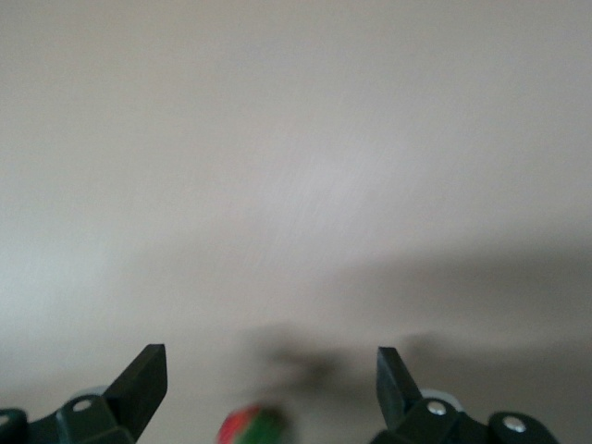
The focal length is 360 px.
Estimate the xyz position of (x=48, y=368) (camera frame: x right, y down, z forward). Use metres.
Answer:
(-0.189, 0.110, 0.268)

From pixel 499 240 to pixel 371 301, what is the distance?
0.225 ft

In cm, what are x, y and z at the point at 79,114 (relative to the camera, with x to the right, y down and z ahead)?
(-16.0, -8.0, 25.8)

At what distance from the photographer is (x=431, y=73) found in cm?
17.8

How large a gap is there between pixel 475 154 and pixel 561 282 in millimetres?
70

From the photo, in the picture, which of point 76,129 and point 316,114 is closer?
point 316,114

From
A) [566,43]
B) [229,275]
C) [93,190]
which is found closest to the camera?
[566,43]

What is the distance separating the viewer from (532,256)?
0.536 feet

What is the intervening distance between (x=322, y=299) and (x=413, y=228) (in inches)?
2.43

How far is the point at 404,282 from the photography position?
7.17 inches

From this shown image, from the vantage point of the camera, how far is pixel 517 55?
0.166 m

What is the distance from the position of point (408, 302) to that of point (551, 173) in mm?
89

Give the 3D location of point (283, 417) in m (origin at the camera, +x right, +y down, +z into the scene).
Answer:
(-0.009, 0.112, 0.204)

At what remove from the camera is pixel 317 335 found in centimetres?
19.8

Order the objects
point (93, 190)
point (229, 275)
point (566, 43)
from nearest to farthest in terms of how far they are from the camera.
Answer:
point (566, 43) < point (229, 275) < point (93, 190)

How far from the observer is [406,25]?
182 mm

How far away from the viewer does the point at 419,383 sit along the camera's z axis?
0.179 m

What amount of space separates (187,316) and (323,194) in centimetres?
11.6

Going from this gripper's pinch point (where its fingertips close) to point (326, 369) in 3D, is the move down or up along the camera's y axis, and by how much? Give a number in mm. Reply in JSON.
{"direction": "down", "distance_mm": 21}

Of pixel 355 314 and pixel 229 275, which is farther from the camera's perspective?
pixel 229 275

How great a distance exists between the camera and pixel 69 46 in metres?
0.261

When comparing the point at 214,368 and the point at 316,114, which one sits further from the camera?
the point at 214,368

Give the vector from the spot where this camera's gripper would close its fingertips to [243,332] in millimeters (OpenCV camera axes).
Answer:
(-22, 5, 49)

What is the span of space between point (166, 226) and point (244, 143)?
0.075m

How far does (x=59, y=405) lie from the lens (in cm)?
26.4

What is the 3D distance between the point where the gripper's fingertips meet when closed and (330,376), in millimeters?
49

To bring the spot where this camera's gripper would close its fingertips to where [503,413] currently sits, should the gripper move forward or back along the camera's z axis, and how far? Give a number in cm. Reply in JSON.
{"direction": "back", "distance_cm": 6.4}
